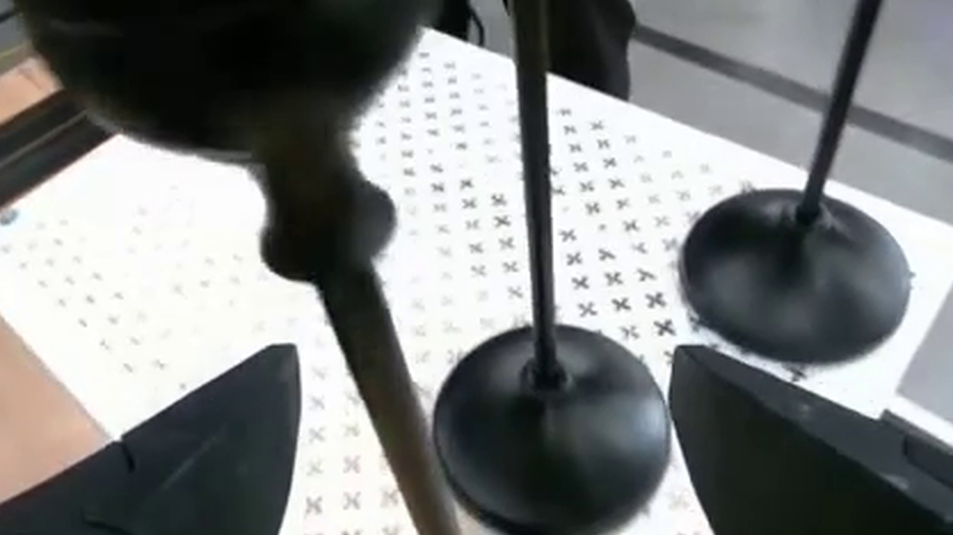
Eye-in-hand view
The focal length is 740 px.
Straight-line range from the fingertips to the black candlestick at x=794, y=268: 15.0 centimeters.
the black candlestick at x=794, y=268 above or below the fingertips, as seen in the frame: Above.
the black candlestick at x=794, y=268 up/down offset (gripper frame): Down 2.8 centimeters.
